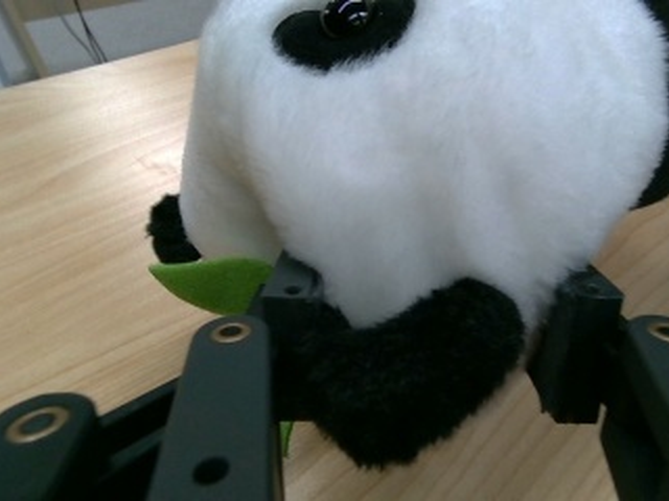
### How far off is the spot at x=318, y=299 from whoever took this picture? Use a full sentence.
From the viewpoint of this photo, the spot at x=318, y=299 is 8.2cm away.

### Tell me if the black ear located at x=412, y=366 is nearer to the camera than 20cm.
Yes

### Estimate the distance between the camera and the spot at x=337, y=90. Use a full sentence.
The estimated depth of the spot at x=337, y=90 from the camera is 9.2cm.

### What is the depth value of the spot at x=375, y=138? Use a full sentence.
The distance from the camera to the spot at x=375, y=138 comes out to 9.1cm.

### please estimate depth for the spot at x=264, y=122
Use a full sentence.
From the look of it, the spot at x=264, y=122 is 9.5cm from the camera.

